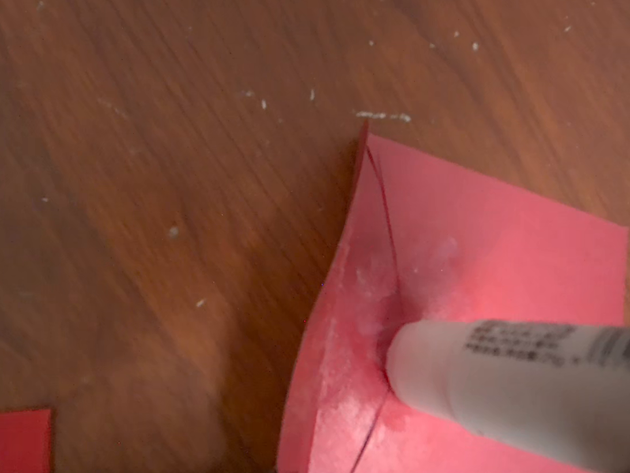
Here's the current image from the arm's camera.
Q: Work out whether point (51, 134) or point (437, 311) is the more distant one.
A: point (437, 311)
Q: Work out whether point (453, 273) or point (321, 401) is the more distant one.
A: point (453, 273)
Q: How far away does point (145, 122) sit from the point where this was shot, in cm? Just the number.
A: 9.6
Q: What's the z-distance of point (208, 294) from the camera, in cm? Just the number.
A: 9.3
Q: Estimate the camera's range to point (160, 322). (in cm) Just the number.
A: 8.8
